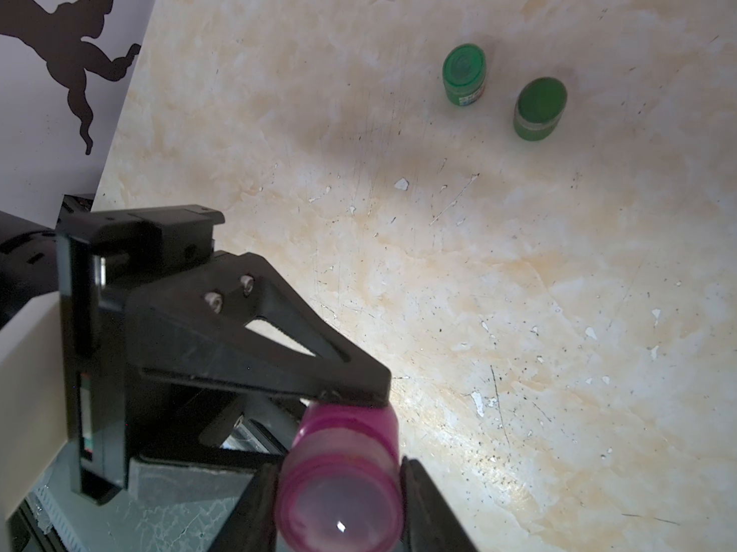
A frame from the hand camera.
[request] Which object is more distant from the gripper's fingertips, the magenta paint jar at (339,518) or the green jar at (463,69)?
a: the magenta paint jar
b: the green jar
[reply] b
[request] Which horizontal direction in the frame leads the magenta paint jar at (339,518) to the lid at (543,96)?
a: right
b: left
[reply] a
[request] Imagine the robot picked up the magenta paint jar at (339,518) and placed it at the lid. Would it have moved the object closer to the camera or farther from the camera?
a: farther
b: closer
[reply] a
[request] Which direction in the image, down or up, should the magenta paint jar at (339,518) be moved toward the lid?
a: down
b: up
[reply] b
